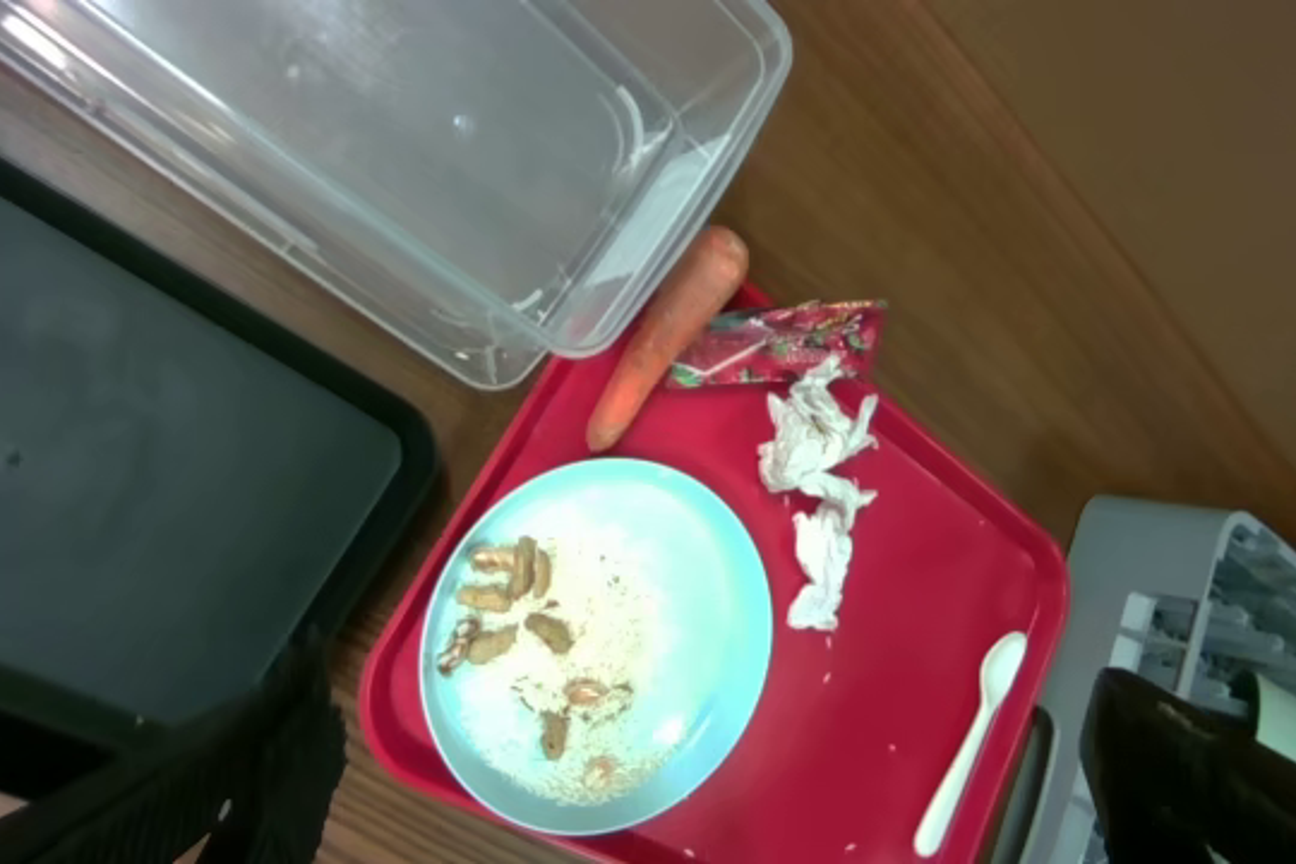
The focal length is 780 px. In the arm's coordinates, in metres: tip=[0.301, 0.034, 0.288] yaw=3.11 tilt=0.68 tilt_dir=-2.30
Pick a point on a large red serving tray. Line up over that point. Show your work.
Large red serving tray: pixel (819, 790)
Going straight down, the gripper lands at: (409, 533)
Offset right in the image ≈ 0.235 m
Offset up in the image ≈ -0.161 m
Image right, in the arm's axes = (cos(yaw), sin(yaw)) = (cos(3.11), sin(3.11)) = (-1.000, 0.032)
Image up, in the arm's axes = (-sin(yaw), cos(yaw)) = (-0.032, -1.000)
Move = offset right * image right + offset up * image up = 0.235 * (-1.000, 0.032) + (-0.161) * (-0.032, -1.000) = (-0.230, 0.169) m
New position = tip + move = (0.301, 0.034) + (-0.230, 0.169) = (0.071, 0.203) m
Length of the move = sqrt((-0.230)^2 + 0.169^2) = 0.285 m
Already lined up (within 0.02 m)? 0.285 >= 0.02, so no
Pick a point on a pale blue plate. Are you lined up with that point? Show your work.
Pale blue plate: pixel (639, 495)
Going straight down, the gripper lands at: (409, 533)
Offset right in the image ≈ 0.112 m
Offset up in the image ≈ 0.017 m
Image right, in the arm's axes = (cos(yaw), sin(yaw)) = (cos(3.11), sin(3.11)) = (-1.000, 0.032)
Image up, in the arm's axes = (-sin(yaw), cos(yaw)) = (-0.032, -1.000)
Move = offset right * image right + offset up * image up = 0.112 * (-1.000, 0.032) + 0.017 * (-0.032, -1.000) = (-0.113, -0.013) m
New position = tip + move = (0.301, 0.034) + (-0.113, -0.013) = (0.188, 0.021) m
Length of the move = sqrt((-0.113)^2 + (-0.013)^2) = 0.114 m
Lined up (within 0.02 m)? 0.114 >= 0.02, so no
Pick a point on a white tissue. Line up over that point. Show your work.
White tissue: pixel (819, 435)
Going straight down, the gripper lands at: (409, 533)
Offset right in the image ≈ 0.218 m
Offset up in the image ≈ 0.051 m
Image right, in the arm's axes = (cos(yaw), sin(yaw)) = (cos(3.11), sin(3.11)) = (-1.000, 0.032)
Image up, in the arm's axes = (-sin(yaw), cos(yaw)) = (-0.032, -1.000)
Move = offset right * image right + offset up * image up = 0.218 * (-1.000, 0.032) + 0.051 * (-0.032, -1.000) = (-0.220, -0.044) m
New position = tip + move = (0.301, 0.034) + (-0.220, -0.044) = (0.081, -0.010) m
Length of the move = sqrt((-0.220)^2 + (-0.044)^2) = 0.224 m
Already lined up (within 0.02 m)? 0.224 >= 0.02, so no
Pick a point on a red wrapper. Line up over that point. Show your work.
Red wrapper: pixel (762, 346)
Going straight down, the gripper lands at: (409, 533)
Offset right in the image ≈ 0.181 m
Offset up in the image ≈ 0.100 m
Image right, in the arm's axes = (cos(yaw), sin(yaw)) = (cos(3.11), sin(3.11)) = (-1.000, 0.032)
Image up, in the arm's axes = (-sin(yaw), cos(yaw)) = (-0.032, -1.000)
Move = offset right * image right + offset up * image up = 0.181 * (-1.000, 0.032) + 0.100 * (-0.032, -1.000) = (-0.184, -0.094) m
New position = tip + move = (0.301, 0.034) + (-0.184, -0.094) = (0.117, -0.060) m
Length of the move = sqrt((-0.184)^2 + (-0.094)^2) = 0.207 m
Already lined up (within 0.02 m)? 0.207 >= 0.02, so no
